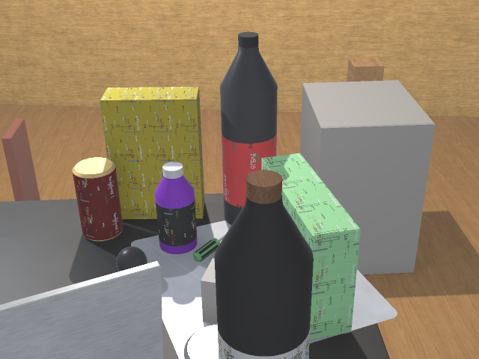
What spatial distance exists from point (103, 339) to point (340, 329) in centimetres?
32.7

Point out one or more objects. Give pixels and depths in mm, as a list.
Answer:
- screwdriver (206, 249): 938 mm
- bottle (176, 211): 916 mm

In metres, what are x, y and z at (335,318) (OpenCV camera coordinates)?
(0.121, 0.176, 0.775)

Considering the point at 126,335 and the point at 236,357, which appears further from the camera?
the point at 126,335

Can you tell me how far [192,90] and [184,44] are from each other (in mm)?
2923

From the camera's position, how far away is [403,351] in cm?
205.5

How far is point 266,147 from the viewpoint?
95.1 centimetres

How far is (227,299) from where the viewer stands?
53.4 centimetres

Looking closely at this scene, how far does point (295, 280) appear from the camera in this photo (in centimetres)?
51.6

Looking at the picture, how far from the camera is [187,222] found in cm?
93.3

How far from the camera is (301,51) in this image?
374.0 cm

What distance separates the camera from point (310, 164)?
2.37m

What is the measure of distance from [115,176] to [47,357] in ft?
1.40

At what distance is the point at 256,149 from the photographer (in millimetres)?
945

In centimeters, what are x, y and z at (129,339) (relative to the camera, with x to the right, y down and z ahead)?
(-10.8, 15.8, 60.6)

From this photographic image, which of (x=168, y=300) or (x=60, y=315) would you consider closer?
(x=60, y=315)

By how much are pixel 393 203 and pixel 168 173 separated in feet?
5.01

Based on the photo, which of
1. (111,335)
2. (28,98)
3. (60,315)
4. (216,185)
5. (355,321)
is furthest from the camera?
(28,98)
